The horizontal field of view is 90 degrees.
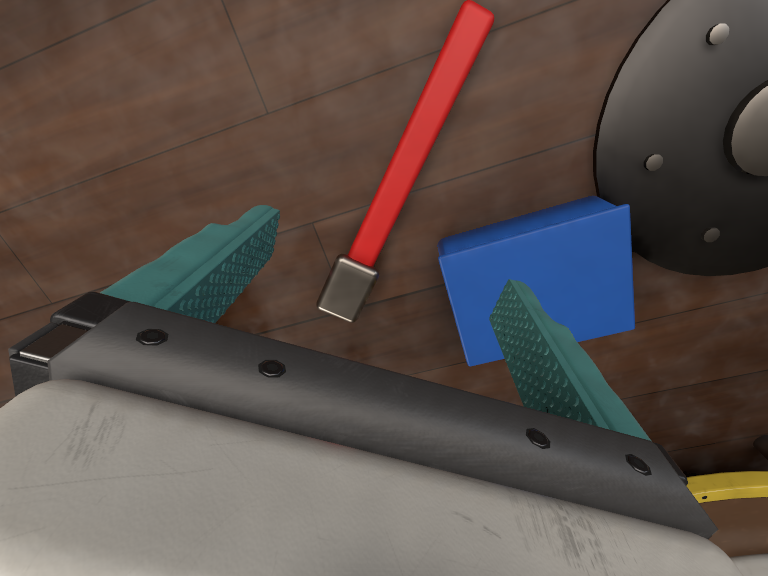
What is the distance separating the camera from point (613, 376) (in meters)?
0.52

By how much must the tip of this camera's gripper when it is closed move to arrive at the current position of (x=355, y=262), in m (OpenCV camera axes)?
(-0.036, -0.019, 0.260)

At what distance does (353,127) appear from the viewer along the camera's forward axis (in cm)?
39.9

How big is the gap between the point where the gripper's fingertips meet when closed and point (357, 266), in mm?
262

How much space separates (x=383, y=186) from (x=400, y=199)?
0.90 inches

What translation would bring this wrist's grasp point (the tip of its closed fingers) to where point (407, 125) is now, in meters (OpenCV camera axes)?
(0.021, -0.153, 0.202)

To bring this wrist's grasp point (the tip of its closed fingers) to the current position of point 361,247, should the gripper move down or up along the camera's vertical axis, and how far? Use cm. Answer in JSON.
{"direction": "up", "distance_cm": 3.6}

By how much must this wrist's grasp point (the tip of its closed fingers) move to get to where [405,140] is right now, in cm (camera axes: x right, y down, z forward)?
(1.9, -13.9, 20.5)

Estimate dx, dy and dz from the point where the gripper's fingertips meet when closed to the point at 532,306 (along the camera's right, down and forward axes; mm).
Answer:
(59, 18, -25)

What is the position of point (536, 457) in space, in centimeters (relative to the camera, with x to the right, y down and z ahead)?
(2.7, 3.0, 6.7)

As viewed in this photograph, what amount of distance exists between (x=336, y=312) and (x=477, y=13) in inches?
13.10

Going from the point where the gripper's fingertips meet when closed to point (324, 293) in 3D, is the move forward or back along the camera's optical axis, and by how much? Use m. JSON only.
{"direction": "forward", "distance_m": 0.276}

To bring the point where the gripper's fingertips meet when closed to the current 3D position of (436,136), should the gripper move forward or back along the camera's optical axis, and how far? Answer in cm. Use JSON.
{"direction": "forward", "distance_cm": 20.4}

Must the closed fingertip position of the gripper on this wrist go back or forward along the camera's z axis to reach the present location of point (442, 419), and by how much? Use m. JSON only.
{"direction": "back", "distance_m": 0.117}

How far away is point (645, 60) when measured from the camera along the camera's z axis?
13.87 inches

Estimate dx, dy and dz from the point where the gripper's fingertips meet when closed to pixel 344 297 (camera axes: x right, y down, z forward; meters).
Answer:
(-0.050, 0.021, 0.276)

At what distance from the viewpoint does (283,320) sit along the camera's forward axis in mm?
503

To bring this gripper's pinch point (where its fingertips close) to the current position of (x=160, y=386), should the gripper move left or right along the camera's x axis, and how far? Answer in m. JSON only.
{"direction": "left", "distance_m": 0.036}

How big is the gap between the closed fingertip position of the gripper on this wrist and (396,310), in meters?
0.31

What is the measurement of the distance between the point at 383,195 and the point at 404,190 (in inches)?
0.91
